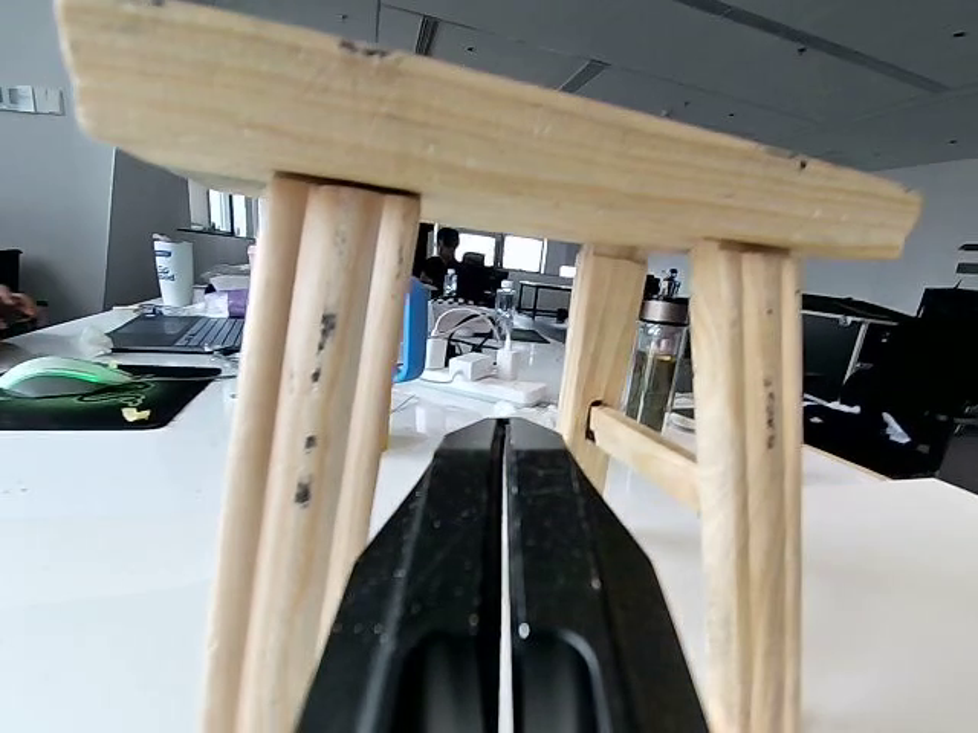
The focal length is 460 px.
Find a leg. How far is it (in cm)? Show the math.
Pixel: (605, 298)
Endpoints: (564, 362), (626, 372)
Size in pixels = √((626 − 564)² + (372 − 362)²) = 63 px
Physical size ≈ 3.7 cm
Depth = focal length × physical size / size in pixels = 460 × 3.7 / 63 = 27.0 cm
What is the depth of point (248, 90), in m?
0.087
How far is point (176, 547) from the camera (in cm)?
29.6
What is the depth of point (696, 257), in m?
0.159
